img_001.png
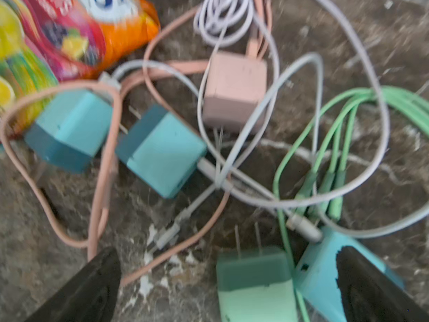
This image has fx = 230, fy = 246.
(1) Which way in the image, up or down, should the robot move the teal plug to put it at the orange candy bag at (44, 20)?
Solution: up
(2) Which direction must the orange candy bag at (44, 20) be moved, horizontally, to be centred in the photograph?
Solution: right
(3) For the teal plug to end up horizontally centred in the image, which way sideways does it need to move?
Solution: right
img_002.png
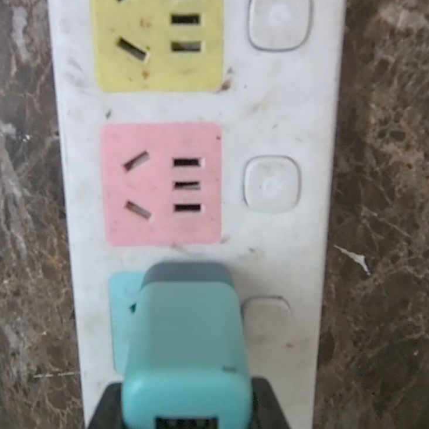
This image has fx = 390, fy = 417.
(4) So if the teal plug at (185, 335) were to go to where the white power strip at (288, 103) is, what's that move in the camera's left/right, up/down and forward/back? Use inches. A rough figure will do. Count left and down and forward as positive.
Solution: [-1, -2, 1]
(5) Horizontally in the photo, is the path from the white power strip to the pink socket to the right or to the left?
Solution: left
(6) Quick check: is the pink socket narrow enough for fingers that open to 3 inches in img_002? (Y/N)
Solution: Y
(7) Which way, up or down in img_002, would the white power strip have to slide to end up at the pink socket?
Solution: down
